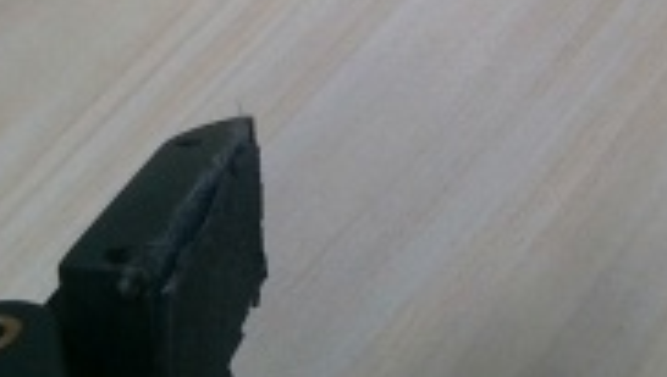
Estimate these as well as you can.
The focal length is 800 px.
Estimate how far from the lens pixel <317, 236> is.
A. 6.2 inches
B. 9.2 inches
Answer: A.
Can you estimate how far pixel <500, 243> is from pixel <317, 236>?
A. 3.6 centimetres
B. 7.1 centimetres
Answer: A.
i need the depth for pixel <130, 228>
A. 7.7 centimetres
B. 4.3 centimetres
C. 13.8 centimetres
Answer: A.
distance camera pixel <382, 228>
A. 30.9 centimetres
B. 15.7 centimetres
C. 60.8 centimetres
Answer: B.
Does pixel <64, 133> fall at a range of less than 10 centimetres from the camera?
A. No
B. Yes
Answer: A.
